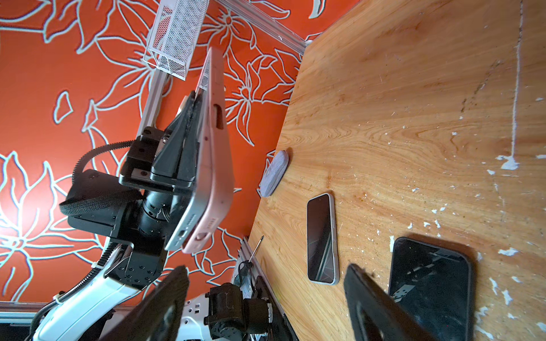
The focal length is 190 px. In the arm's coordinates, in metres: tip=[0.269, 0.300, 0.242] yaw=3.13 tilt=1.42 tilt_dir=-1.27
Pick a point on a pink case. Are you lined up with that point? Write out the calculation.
Pink case: at (214, 153)
Where the gripper would land, going straight down: (492, 308)
Error right in the picture: about 0.024 m (measured parallel to the ground, though from here the point appears left of the landing spot)
Error up in the picture: about 0.040 m
Picture right, in the arm's axes = (cos(yaw), sin(yaw)) = (cos(3.13), sin(3.13)) = (-1.000, 0.012)
Picture up, in the arm's axes = (-sin(yaw), cos(yaw)) = (-0.012, -1.000)
Move = error right * picture right + error up * picture up = 0.024 * (-1.000, 0.012) + 0.040 * (-0.012, -1.000) = (-0.024, -0.040) m
Target = tip + move = (0.269, 0.300) + (-0.024, -0.040) = (0.245, 0.260) m
Distance to move = sqrt((-0.024)^2 + (-0.040)^2) = 0.047 m
Lined up (within 0.02 m)? 0.047 >= 0.02, so no
